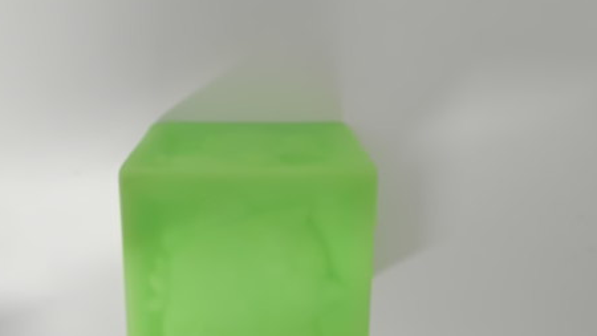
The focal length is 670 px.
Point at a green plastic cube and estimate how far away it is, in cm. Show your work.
Position in the image: (251, 217)
Endpoints: (125, 260), (372, 260)
Size in the image = 372 - 125 = 247 px
Real size ≈ 5.1 cm
Depth = focal length · real size / size in the image = 670 · 5.1 / 247 = 13.8 cm
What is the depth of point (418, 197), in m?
0.191
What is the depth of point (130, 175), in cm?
13.5
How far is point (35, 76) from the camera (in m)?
0.182
